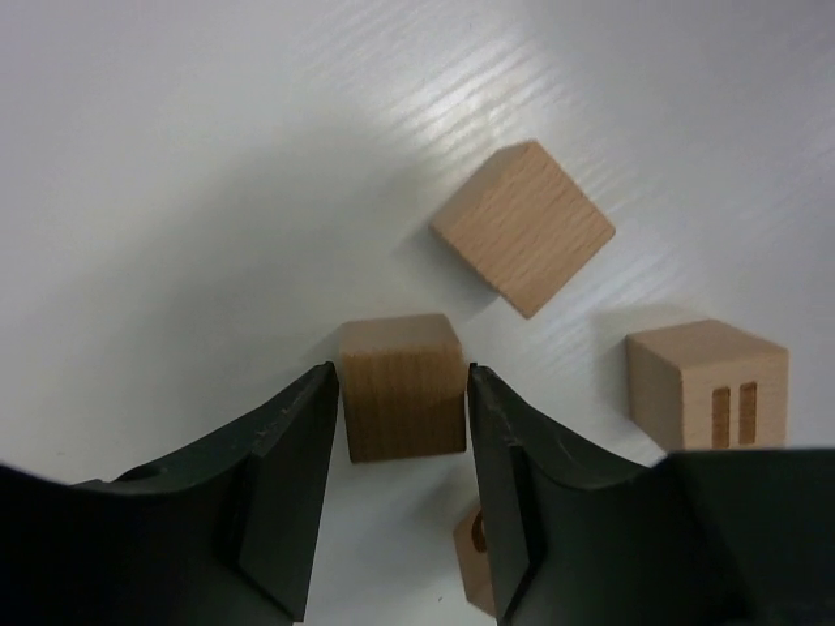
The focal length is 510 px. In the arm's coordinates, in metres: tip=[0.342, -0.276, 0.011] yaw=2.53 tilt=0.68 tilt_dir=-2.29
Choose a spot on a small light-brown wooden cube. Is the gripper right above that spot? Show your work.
Small light-brown wooden cube: pixel (405, 368)
Where the gripper would land: (399, 377)
Gap right in the image ≈ 0.000 m
Gap up in the image ≈ 0.010 m
Image right, in the arm's axes = (cos(yaw), sin(yaw)) = (cos(2.53), sin(2.53)) = (-0.819, 0.574)
Image up, in the arm's axes = (-sin(yaw), cos(yaw)) = (-0.574, -0.819)
Move = gap right · image right + gap up · image up = 0.000 · (-0.819, 0.574) + 0.010 · (-0.574, -0.819) = (-0.006, -0.008) m
New position = tip + move = (0.342, -0.276) + (-0.006, -0.008) = (0.336, -0.284) m
Distance to move = √((-0.006)² + (-0.008)²) = 0.010 m
Lined up (within 0.02 m)? 0.010 < 0.02, so yes
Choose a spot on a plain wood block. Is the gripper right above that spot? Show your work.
Plain wood block: pixel (519, 222)
Where the gripper would land: (399, 377)
Gap right in the image ≈ 0.026 m
Gap up in the image ≈ 0.044 m
Image right, in the arm's axes = (cos(yaw), sin(yaw)) = (cos(2.53), sin(2.53)) = (-0.819, 0.574)
Image up, in the arm's axes = (-sin(yaw), cos(yaw)) = (-0.574, -0.819)
Move = gap right · image right + gap up · image up = 0.026 · (-0.819, 0.574) + 0.044 · (-0.574, -0.819) = (-0.047, -0.021) m
New position = tip + move = (0.342, -0.276) + (-0.047, -0.021) = (0.295, -0.297) m
Distance to move = √((-0.047)² + (-0.021)²) = 0.051 m
Lined up (within 0.02 m)? 0.051 ≥ 0.02, so no
